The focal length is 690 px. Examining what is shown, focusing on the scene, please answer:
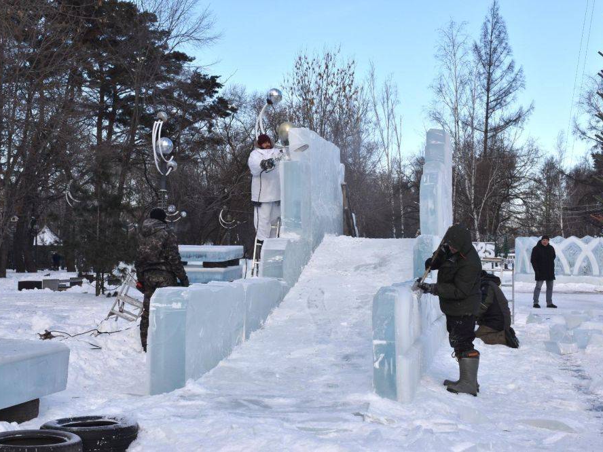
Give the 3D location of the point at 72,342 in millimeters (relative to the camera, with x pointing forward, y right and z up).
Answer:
(8156, -2704, -1378)

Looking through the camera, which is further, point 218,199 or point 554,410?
point 218,199

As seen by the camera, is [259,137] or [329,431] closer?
[329,431]

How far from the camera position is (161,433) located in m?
4.63

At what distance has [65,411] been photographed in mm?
5311

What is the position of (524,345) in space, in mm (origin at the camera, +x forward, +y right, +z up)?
(9212, 2975, -1599)

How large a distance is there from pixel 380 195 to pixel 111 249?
76.3 ft

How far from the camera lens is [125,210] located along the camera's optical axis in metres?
15.4

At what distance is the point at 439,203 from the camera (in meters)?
9.69

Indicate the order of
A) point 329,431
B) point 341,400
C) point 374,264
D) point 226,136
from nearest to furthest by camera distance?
point 329,431 < point 341,400 < point 374,264 < point 226,136

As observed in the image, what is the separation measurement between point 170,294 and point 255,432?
6.02ft

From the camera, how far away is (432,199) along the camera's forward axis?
9677 mm

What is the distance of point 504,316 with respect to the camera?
29.6 ft

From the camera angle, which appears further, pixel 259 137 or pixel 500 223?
pixel 500 223

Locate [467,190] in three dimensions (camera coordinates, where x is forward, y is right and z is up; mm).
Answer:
(32836, 7896, 1696)

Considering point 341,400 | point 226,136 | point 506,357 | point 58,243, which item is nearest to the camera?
point 341,400

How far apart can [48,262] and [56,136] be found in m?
29.1

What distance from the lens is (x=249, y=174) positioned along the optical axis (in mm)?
31368

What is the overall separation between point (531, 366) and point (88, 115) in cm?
1912

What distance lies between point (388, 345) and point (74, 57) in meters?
12.3

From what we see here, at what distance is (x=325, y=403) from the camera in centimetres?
561

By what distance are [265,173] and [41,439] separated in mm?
7616

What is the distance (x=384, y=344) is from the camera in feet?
18.8
